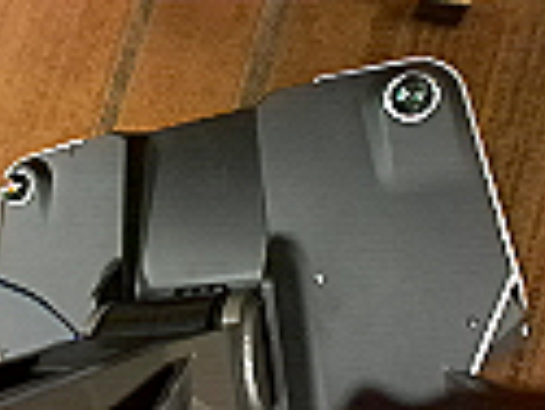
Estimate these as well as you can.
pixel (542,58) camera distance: 24.9 inches.
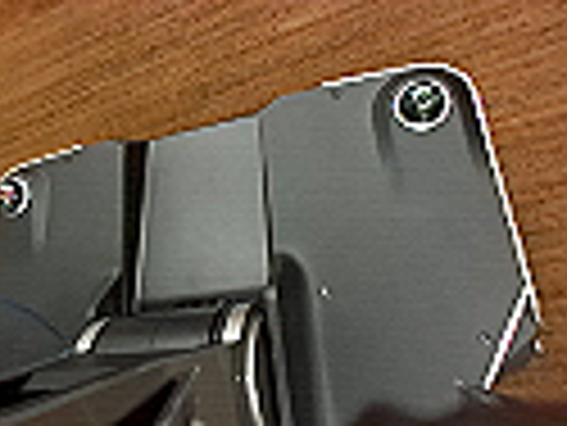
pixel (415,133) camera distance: 16.9 inches.
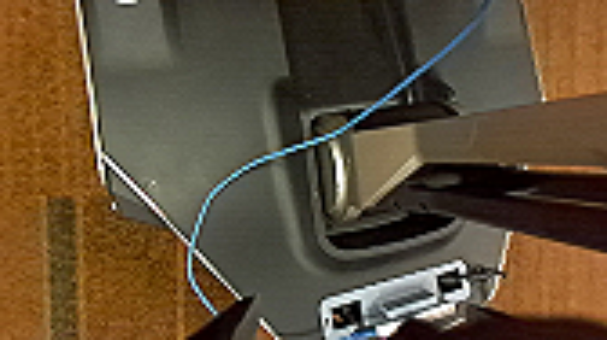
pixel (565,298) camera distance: 41.1 inches.
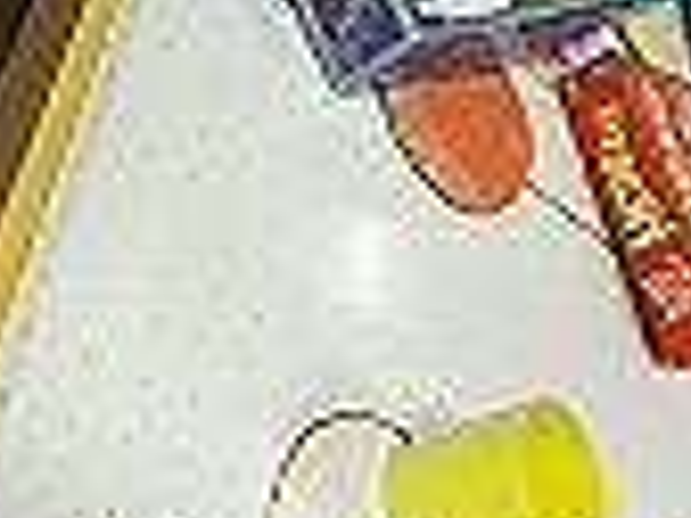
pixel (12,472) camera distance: 9.9 inches.
